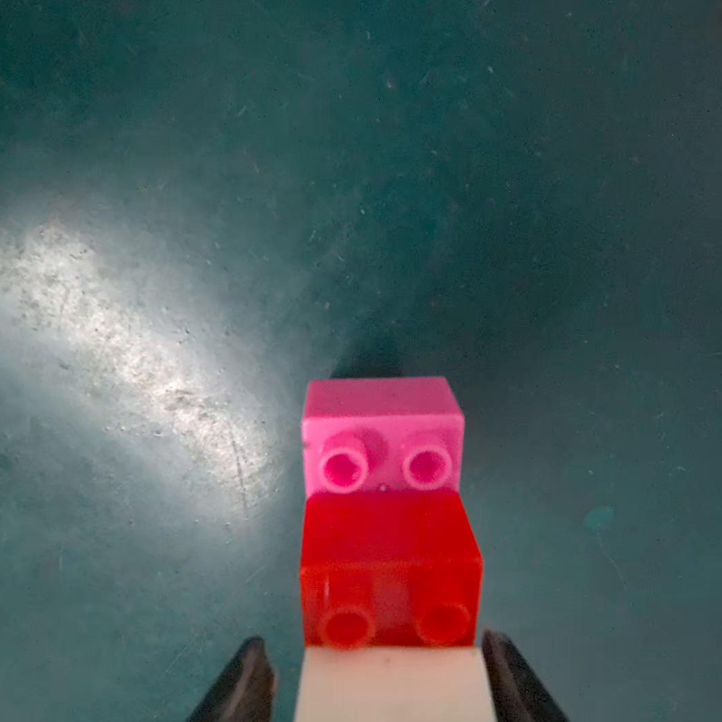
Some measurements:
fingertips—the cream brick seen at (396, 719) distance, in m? 0.020 m
